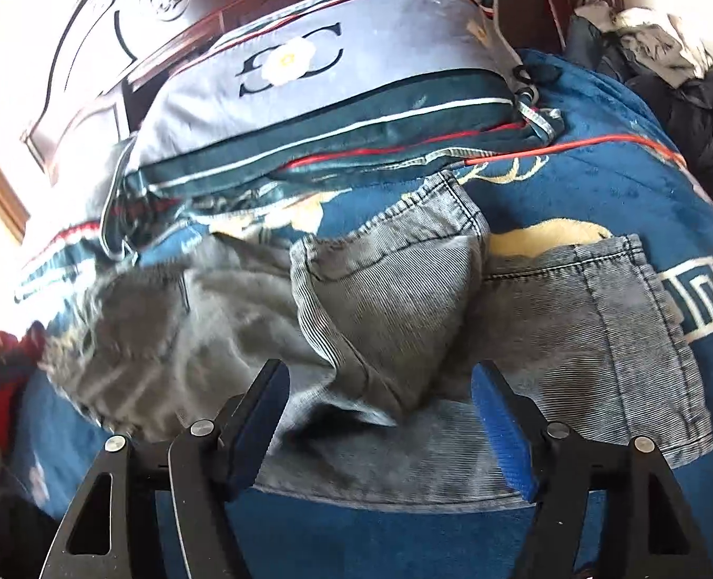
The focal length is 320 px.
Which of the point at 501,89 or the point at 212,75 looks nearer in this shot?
the point at 501,89

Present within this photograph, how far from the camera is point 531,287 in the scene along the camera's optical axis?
0.20m

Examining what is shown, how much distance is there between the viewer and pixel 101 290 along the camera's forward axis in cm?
29.9

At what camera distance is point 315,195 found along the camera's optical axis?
13.91 inches

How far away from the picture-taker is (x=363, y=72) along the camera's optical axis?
0.34 m

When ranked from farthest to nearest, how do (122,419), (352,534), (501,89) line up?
(501,89) → (122,419) → (352,534)

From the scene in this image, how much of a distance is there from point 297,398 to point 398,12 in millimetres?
470

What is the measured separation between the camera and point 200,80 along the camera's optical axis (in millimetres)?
425

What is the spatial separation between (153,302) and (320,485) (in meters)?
0.26

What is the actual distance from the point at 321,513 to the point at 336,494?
0.064ft

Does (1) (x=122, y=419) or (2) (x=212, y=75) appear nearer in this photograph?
(1) (x=122, y=419)

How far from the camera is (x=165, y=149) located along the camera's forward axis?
0.43 m

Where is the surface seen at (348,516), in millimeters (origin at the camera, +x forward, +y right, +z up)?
(152, -7, -130)

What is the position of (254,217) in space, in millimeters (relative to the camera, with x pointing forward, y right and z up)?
(371, -124, 86)

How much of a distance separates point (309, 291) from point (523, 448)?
14.5 cm

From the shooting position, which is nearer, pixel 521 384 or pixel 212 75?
pixel 521 384

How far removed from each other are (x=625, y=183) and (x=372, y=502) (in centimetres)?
32.7

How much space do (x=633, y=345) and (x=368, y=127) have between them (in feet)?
1.11

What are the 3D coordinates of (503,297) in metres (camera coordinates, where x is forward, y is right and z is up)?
(0.201, 0.098, -0.006)

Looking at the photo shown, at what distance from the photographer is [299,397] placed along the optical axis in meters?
0.17

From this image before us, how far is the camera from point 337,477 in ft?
0.54

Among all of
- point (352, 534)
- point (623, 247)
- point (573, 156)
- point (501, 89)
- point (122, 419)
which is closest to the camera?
point (352, 534)

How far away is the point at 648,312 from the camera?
5.87 inches
